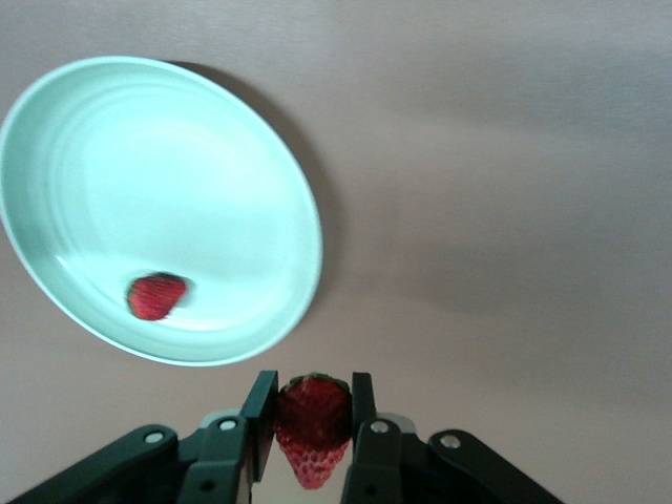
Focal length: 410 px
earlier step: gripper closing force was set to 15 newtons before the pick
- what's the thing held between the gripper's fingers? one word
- strawberry
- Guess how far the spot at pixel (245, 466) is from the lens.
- 9.7cm
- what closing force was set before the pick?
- 15 newtons
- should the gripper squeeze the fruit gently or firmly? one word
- gently
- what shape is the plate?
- round, slightly oval looking
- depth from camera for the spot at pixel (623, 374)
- 28.3cm
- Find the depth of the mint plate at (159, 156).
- 24.6cm
